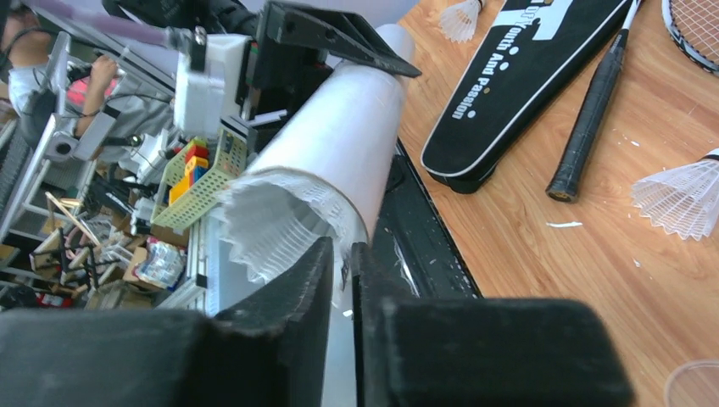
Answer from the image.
(1) Based on the image, should the gripper go right or left to line up with the lattice-skirted shuttlecock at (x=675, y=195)?
Solution: right
(2) Is the racket handle sitting left or right of the lattice-skirted shuttlecock in the photo?
Solution: left
(3) Suppose the gripper extends 330 mm forward. Do the fingertips end up short of the point level with the racket handle? Answer yes or no.
Solution: No.
